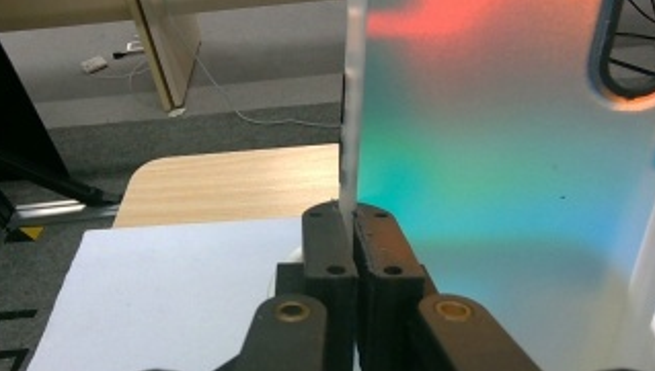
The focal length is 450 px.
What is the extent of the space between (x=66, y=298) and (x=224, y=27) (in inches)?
84.35

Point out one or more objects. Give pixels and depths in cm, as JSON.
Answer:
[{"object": "case", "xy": [512, 136], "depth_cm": 12.5}]

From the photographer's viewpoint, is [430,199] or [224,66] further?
[224,66]

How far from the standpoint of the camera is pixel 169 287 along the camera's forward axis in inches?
9.50

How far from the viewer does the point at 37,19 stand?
54.24 inches

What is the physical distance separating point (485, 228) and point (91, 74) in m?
2.070

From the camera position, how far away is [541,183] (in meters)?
0.131

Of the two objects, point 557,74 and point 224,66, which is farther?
point 224,66

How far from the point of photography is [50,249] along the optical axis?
1.116 meters

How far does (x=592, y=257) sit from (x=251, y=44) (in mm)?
2057

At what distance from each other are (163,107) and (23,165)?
629 mm

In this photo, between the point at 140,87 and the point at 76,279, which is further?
the point at 140,87

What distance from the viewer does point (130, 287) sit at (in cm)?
24.2

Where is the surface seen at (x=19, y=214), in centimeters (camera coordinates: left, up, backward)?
(84.6, -7.9, -117.5)

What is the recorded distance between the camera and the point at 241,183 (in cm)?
33.8

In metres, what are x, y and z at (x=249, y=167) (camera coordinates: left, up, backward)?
(0.063, 0.014, -0.355)

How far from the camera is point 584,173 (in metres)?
0.130

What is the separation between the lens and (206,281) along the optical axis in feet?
0.800
